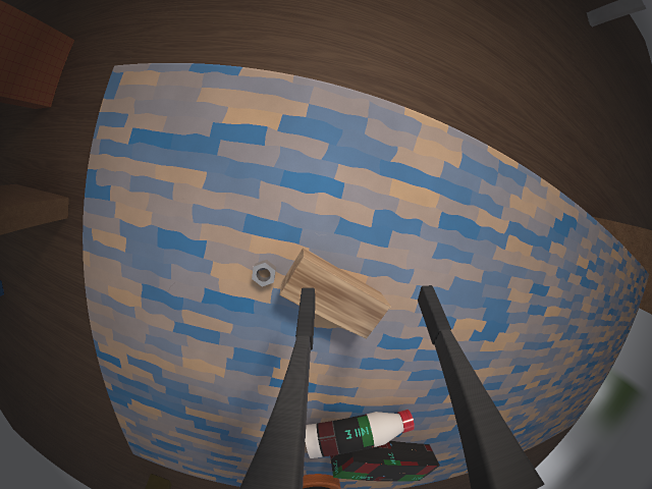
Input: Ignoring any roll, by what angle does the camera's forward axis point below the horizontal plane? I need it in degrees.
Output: 76
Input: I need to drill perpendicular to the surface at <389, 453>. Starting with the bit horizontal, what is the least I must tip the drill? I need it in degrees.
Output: 0
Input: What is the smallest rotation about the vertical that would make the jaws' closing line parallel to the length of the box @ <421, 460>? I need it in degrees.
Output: 30
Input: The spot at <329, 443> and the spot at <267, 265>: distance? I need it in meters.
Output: 0.218
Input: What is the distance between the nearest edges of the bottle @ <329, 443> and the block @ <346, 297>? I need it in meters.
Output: 0.130
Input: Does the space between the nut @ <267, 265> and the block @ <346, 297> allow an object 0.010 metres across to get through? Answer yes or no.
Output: No.
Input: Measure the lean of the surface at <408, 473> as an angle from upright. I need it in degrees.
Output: 90
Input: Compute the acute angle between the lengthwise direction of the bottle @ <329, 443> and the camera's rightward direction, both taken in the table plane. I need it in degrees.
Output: 9
